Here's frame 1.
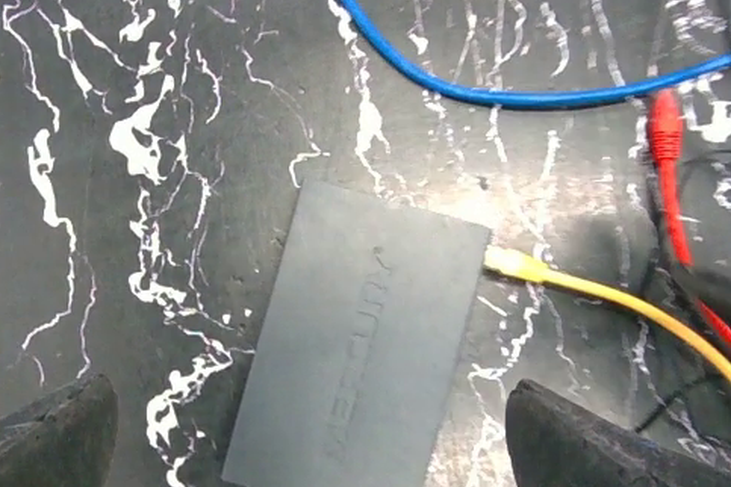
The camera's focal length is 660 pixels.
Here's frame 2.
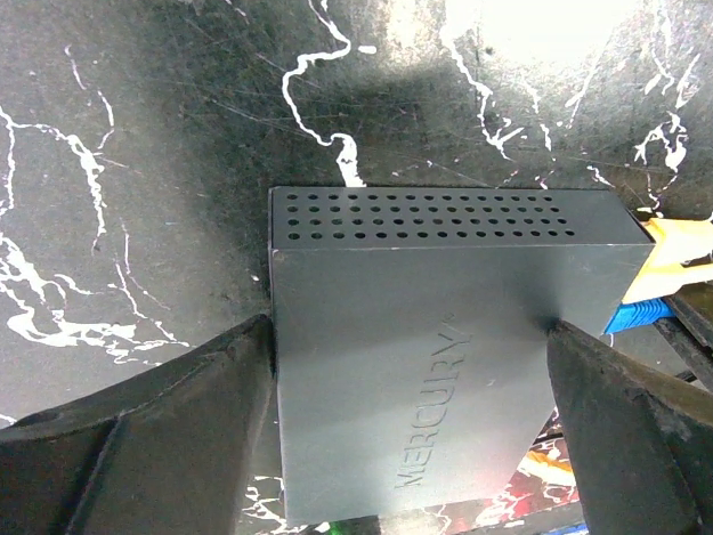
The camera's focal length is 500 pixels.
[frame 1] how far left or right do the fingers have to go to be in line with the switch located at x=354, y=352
Right: 2.0 cm
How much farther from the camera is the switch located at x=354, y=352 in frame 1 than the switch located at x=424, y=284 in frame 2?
20.5 cm
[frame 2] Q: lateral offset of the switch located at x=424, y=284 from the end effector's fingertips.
Right: 0.4 cm
